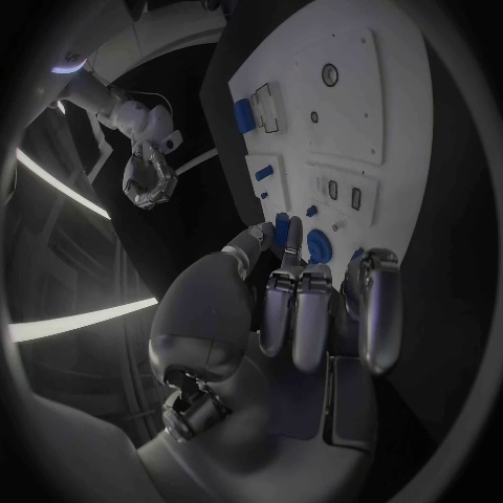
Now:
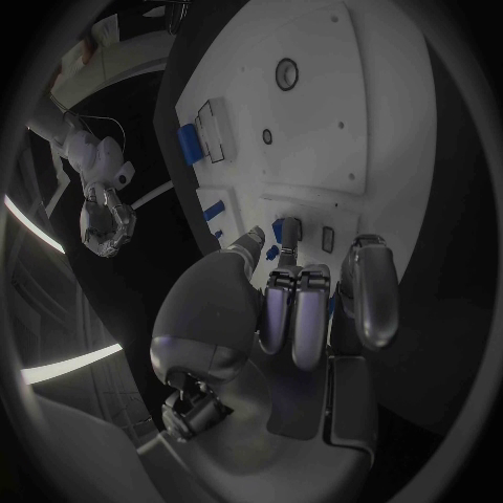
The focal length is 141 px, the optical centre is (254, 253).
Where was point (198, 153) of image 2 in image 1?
[251, 124]
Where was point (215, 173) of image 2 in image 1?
[265, 142]
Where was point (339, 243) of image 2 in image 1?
[364, 202]
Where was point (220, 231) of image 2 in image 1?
[266, 193]
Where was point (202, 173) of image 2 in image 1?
[253, 142]
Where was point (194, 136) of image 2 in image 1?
[248, 110]
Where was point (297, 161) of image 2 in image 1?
[335, 138]
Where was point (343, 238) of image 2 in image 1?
[367, 198]
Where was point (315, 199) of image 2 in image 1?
[348, 167]
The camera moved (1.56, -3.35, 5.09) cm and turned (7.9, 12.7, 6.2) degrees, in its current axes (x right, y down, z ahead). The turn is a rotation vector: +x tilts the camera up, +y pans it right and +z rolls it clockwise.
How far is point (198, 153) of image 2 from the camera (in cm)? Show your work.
Same point in image 1: (251, 124)
Lens distortion: too large to triangulate
Depth by eye ~ 21.6 cm
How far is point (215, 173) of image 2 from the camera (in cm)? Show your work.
Same point in image 1: (265, 142)
Lens distortion: too large to triangulate
Depth by eye ~ 23.2 cm
